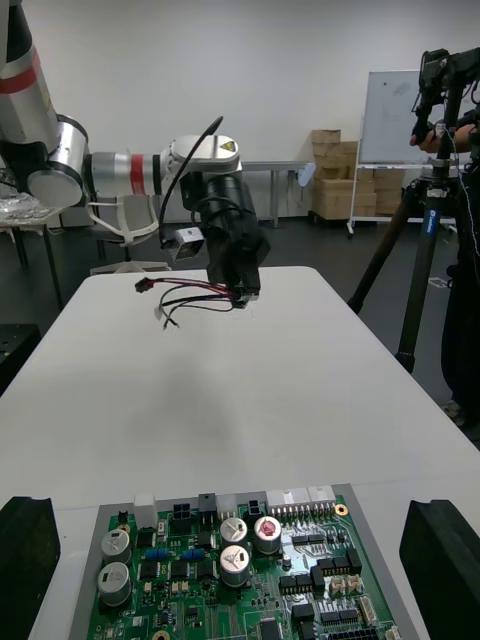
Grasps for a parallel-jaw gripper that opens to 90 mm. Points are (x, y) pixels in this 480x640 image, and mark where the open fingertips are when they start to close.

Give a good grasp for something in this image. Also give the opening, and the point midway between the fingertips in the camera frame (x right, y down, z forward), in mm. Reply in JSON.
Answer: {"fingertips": [[81, 595], [153, 584]], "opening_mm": 42, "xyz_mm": [-70, 161, 232]}

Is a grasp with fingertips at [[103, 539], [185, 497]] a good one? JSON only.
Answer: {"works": false, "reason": "blocked"}

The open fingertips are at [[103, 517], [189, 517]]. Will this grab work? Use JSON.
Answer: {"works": true}

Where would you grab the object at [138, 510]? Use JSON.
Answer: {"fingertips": [[125, 543], [165, 493]]}

